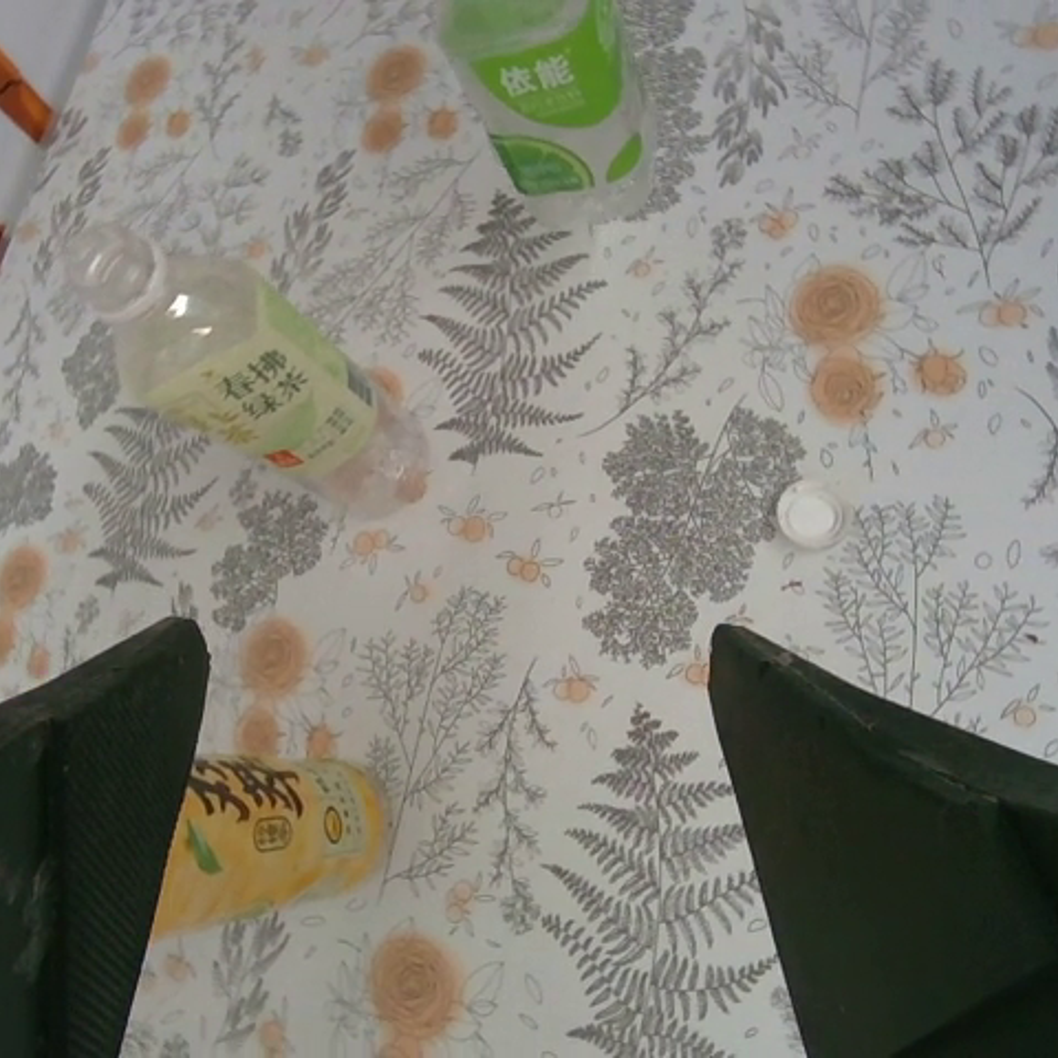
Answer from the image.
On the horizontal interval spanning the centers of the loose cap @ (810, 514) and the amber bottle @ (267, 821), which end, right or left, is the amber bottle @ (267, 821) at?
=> Left.
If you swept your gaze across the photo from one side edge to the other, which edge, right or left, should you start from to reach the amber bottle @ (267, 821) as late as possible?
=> Right.
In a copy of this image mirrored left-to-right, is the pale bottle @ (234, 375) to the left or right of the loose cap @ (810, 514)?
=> Right.
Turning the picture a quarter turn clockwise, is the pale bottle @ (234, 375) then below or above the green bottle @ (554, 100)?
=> Above.
